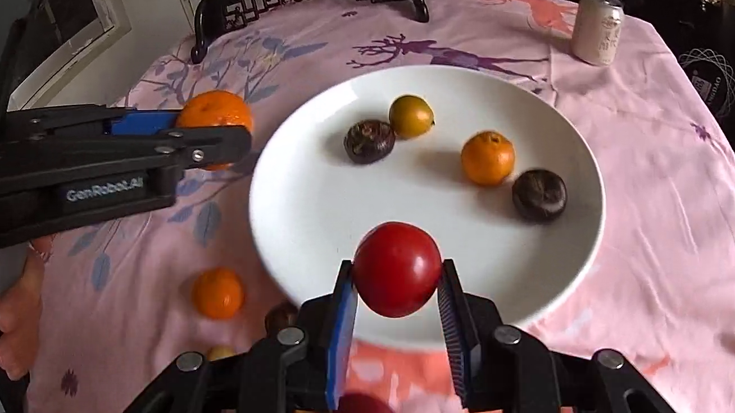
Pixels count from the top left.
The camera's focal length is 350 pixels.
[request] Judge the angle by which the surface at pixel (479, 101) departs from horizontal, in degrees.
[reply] approx. 32°
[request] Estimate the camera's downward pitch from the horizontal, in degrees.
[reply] approx. 52°
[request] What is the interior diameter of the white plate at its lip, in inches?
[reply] approx. 10 inches
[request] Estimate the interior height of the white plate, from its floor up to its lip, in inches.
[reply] approx. 1 inch
